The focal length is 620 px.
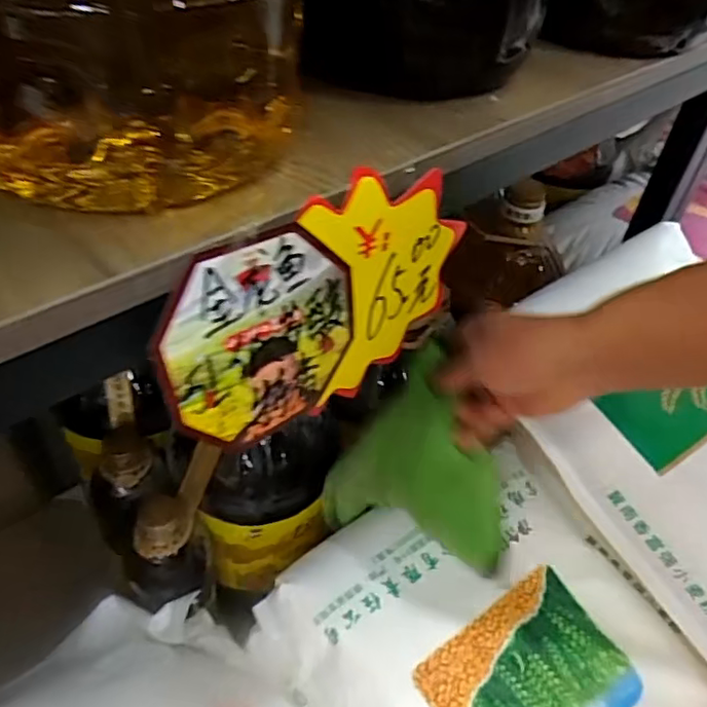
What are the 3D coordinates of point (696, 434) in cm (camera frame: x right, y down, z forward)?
(25.1, 5.9, 45.5)

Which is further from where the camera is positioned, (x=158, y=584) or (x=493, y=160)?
(x=158, y=584)

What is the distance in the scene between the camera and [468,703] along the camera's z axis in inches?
17.35

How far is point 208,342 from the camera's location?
0.817 feet

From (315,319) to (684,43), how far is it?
325mm

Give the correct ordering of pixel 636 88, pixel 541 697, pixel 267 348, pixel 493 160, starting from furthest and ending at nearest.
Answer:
pixel 541 697 → pixel 636 88 → pixel 493 160 → pixel 267 348

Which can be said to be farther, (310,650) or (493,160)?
(310,650)

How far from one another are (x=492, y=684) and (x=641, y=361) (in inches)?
10.37

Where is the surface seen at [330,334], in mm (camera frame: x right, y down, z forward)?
(-11, -9, 293)

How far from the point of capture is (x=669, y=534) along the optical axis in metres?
0.442

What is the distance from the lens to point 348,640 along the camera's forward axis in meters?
0.456

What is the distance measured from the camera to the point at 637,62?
40.3 cm

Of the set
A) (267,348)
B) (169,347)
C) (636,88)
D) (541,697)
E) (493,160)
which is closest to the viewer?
(169,347)

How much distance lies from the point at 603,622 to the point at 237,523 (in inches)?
12.14

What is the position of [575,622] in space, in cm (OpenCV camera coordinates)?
(17.7, 21.4, 49.4)

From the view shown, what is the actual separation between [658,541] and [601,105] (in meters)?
0.302

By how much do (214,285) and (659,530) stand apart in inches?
14.70

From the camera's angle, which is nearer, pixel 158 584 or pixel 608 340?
pixel 608 340

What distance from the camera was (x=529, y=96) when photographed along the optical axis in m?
0.351

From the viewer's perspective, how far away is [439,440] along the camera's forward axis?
418 millimetres

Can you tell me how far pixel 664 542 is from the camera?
44.3 centimetres

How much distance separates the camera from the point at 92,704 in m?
0.445

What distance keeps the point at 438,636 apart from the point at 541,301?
281mm
